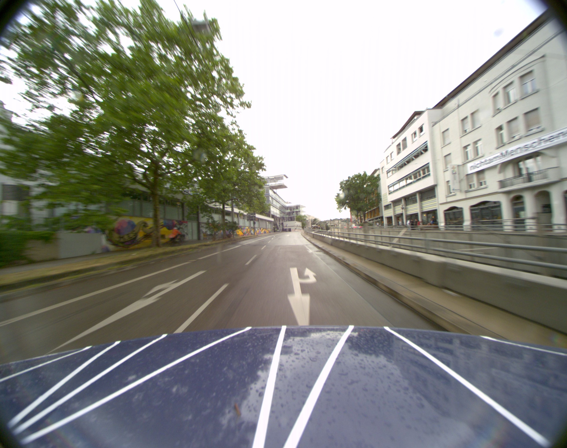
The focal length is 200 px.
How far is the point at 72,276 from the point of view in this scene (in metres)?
7.07

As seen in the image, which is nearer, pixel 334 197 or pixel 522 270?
pixel 522 270

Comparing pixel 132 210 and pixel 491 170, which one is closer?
pixel 132 210

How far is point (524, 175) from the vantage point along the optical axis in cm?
1874

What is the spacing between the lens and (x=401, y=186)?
38755mm

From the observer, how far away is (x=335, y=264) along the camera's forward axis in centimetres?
872

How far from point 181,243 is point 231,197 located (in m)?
9.51

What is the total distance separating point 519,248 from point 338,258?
886 centimetres

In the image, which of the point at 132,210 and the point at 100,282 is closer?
the point at 100,282

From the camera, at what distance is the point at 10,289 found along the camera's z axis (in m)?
5.55

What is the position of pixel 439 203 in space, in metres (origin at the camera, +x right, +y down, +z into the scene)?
(22.46, -3.25, 28.87)

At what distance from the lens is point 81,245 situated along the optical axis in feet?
47.8

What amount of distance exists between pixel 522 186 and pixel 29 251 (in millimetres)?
37744

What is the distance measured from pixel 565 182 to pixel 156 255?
1195 inches

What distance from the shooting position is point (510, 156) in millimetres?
18824

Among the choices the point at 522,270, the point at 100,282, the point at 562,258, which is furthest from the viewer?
the point at 522,270

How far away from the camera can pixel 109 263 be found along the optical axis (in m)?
9.19

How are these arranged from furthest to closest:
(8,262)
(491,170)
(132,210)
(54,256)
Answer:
1. (491,170)
2. (132,210)
3. (54,256)
4. (8,262)

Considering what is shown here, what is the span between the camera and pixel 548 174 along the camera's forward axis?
16.4 metres

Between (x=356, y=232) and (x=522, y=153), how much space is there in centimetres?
2031

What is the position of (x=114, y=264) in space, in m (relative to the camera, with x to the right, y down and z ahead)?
(-7.54, 1.70, 8.83)

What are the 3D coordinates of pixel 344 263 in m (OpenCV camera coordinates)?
(2.40, 1.49, 8.04)

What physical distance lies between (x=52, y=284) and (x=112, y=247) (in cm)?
1195
